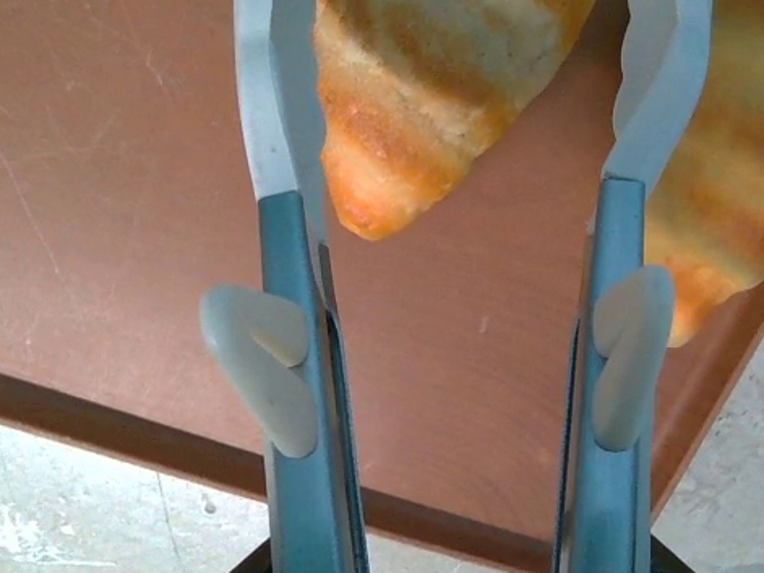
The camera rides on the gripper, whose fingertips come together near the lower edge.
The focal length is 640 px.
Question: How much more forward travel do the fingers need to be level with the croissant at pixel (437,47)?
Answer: 0.085 m

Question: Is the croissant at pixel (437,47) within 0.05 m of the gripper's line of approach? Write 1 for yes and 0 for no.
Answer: 0

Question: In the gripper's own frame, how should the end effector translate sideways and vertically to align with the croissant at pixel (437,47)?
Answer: left 0.005 m / up 0.066 m

